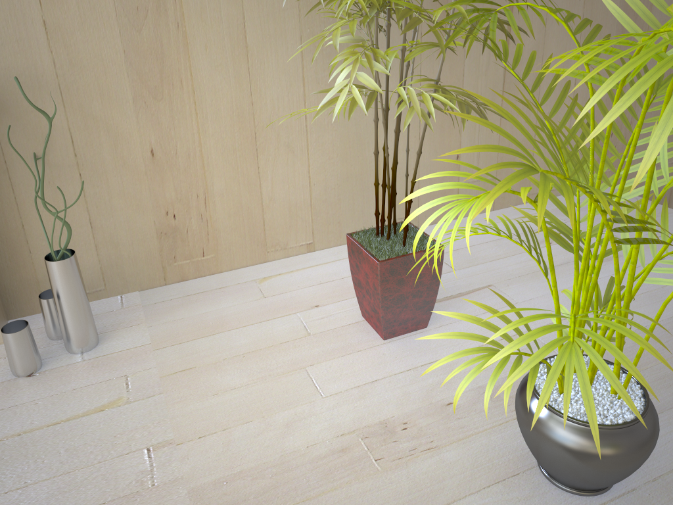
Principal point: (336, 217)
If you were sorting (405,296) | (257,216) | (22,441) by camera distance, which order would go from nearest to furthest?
(22,441), (405,296), (257,216)

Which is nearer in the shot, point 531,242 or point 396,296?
point 396,296

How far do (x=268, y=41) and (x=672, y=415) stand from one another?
1.48 meters

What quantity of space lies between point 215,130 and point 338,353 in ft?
2.63

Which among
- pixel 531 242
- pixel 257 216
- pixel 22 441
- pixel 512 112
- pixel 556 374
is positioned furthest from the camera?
pixel 512 112

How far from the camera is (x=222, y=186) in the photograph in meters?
1.93

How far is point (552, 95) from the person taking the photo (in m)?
2.36

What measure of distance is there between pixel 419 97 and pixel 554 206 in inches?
31.7

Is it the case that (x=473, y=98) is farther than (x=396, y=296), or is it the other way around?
(x=396, y=296)

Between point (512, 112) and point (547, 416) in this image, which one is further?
point (512, 112)

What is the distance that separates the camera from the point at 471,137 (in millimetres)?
2267

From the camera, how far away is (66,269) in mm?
1530

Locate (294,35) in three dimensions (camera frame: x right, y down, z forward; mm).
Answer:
(-132, -577, 1847)

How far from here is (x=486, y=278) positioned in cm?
192

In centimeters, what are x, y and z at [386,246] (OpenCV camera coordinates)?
(14, 8, 157)

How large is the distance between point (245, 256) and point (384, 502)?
3.57 feet

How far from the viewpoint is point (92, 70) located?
5.41 ft

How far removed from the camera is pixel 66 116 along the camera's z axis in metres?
1.66

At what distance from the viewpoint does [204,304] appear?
6.05ft

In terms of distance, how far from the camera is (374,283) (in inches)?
60.5

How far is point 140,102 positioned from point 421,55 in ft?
3.17

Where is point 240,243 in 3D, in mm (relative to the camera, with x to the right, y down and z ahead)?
(-335, 91, 2025)

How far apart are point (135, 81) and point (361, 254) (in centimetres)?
84
